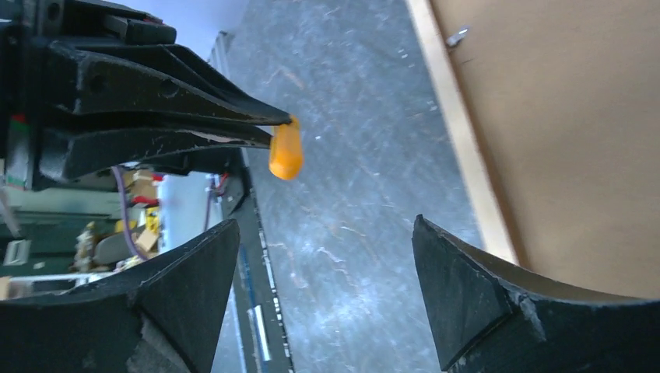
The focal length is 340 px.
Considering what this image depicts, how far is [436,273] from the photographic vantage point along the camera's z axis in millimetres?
114

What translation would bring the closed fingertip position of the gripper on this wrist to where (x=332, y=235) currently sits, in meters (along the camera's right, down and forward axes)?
(0.006, 0.031, 0.192)

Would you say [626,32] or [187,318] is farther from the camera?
[626,32]

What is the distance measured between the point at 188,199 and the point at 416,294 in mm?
642

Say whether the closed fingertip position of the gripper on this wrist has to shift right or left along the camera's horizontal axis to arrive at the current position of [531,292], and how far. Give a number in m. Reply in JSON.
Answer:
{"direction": "right", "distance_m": 0.044}

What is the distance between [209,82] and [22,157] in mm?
103

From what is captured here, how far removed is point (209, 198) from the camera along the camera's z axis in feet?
2.08

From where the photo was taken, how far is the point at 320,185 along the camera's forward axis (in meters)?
0.37

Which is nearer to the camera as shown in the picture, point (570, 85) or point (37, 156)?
point (37, 156)

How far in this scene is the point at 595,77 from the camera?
0.18 m

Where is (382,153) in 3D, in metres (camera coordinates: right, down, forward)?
(0.048, -0.030, 0.296)

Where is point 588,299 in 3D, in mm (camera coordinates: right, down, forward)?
(48, 21, 61)

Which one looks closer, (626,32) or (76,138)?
(76,138)

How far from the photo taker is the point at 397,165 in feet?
0.92

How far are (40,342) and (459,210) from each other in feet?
0.74

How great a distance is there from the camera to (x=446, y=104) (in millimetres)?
226

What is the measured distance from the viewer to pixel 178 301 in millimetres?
89

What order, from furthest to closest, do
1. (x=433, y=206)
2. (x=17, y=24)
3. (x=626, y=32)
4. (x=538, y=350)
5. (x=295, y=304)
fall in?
1. (x=295, y=304)
2. (x=433, y=206)
3. (x=626, y=32)
4. (x=17, y=24)
5. (x=538, y=350)

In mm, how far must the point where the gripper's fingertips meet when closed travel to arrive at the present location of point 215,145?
81

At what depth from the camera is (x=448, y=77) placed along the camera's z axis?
0.23 m

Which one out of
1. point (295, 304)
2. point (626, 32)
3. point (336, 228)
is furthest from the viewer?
point (295, 304)

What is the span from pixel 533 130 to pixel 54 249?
21.710 feet

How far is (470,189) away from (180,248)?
16.8 cm

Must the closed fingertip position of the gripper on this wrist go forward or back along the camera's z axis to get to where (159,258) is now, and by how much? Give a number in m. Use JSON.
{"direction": "back", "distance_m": 0.052}

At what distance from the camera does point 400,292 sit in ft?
0.87

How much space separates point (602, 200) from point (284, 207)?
0.32 metres

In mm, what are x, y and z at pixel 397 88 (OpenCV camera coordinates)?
(60, -85, 290)
